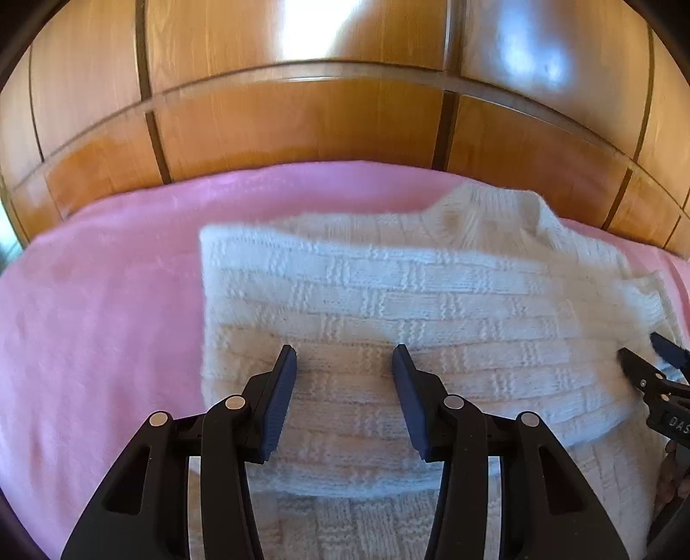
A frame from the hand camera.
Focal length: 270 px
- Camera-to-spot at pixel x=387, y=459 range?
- Approximately 97 mm.
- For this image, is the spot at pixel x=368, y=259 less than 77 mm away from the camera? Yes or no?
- no
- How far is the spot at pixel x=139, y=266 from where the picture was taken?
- Roughly 186 mm from the viewpoint.
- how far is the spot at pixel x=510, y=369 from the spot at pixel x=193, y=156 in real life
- Approximately 418 mm.
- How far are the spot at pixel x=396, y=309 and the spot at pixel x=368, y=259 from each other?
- I'd say 35 mm.
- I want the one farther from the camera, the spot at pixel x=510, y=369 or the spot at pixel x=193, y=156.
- I'd go with the spot at pixel x=193, y=156.
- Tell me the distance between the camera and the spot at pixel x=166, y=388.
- Approximately 120 mm.
